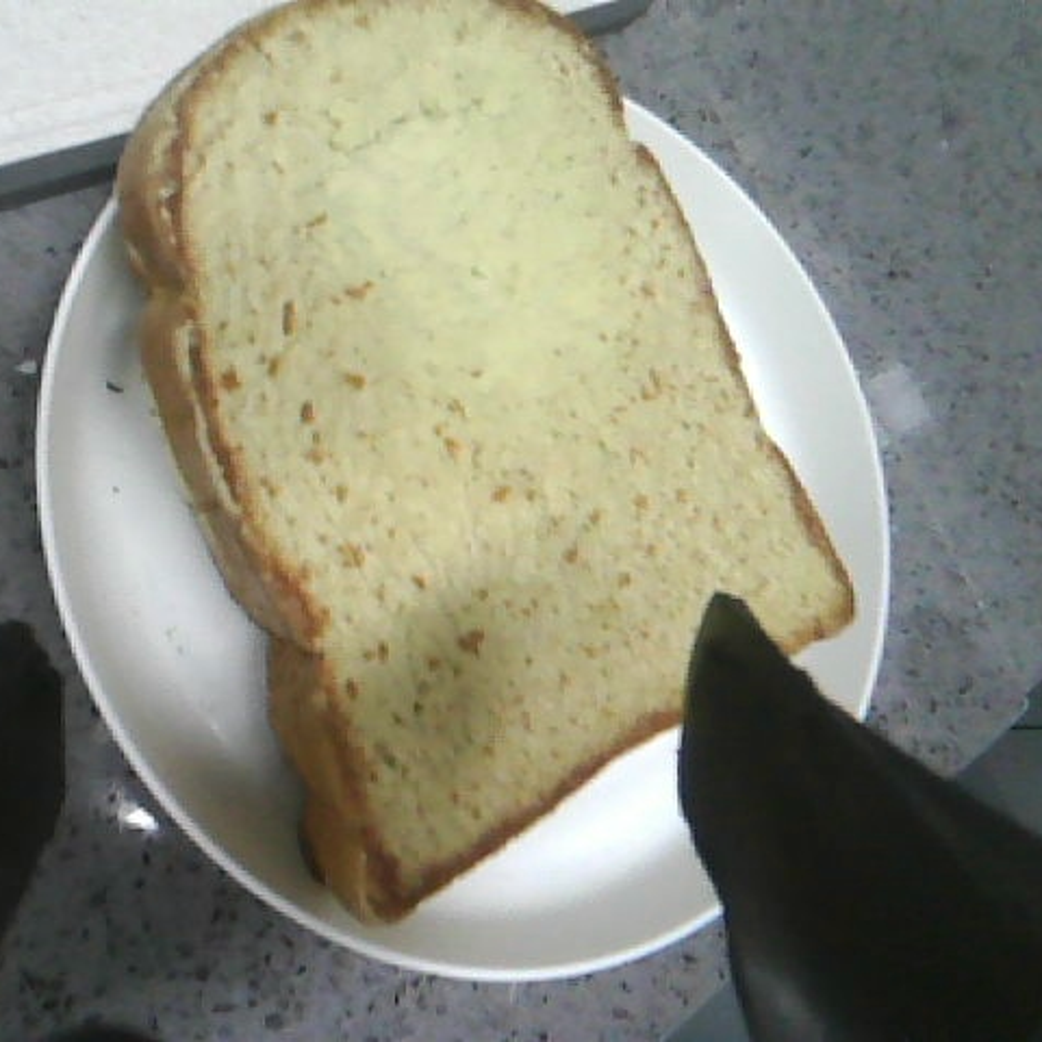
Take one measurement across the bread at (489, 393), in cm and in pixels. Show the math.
Real size ≈ 10.5 cm
Endpoints: (203, 524), (711, 293)
Size in pixels = √((711 - 203)² + (524 - 293)²) = 558 px
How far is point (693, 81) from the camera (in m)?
0.280
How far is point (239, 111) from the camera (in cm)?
16.6
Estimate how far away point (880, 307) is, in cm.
28.7
